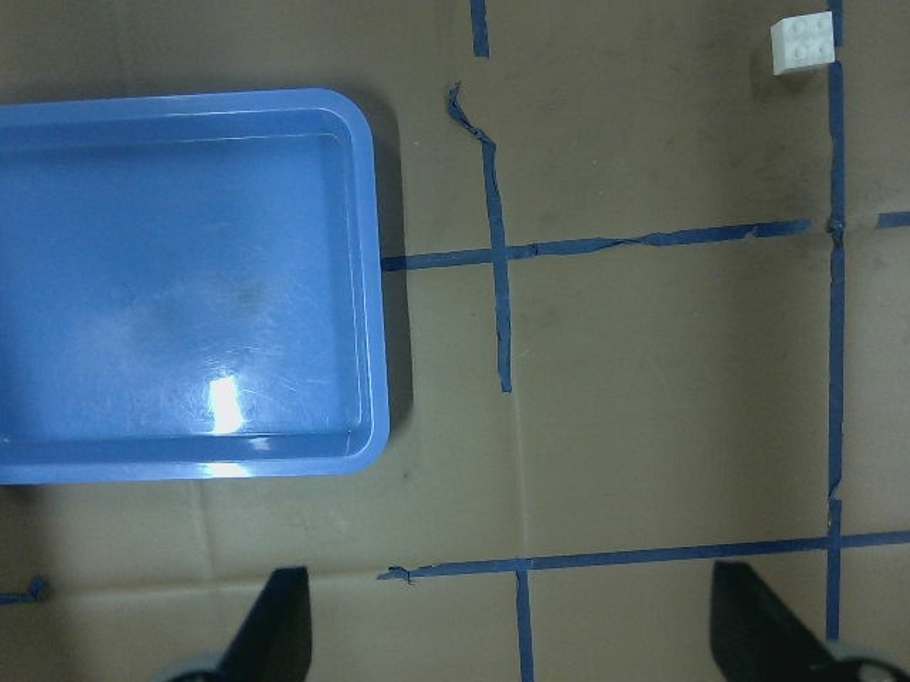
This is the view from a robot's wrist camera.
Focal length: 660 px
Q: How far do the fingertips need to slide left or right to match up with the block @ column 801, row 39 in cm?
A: Right by 20.9 centimeters
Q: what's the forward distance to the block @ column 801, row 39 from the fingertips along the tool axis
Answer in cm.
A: 29.2 centimeters
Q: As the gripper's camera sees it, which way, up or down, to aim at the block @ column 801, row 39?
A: Up
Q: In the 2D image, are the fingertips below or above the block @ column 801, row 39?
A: Below
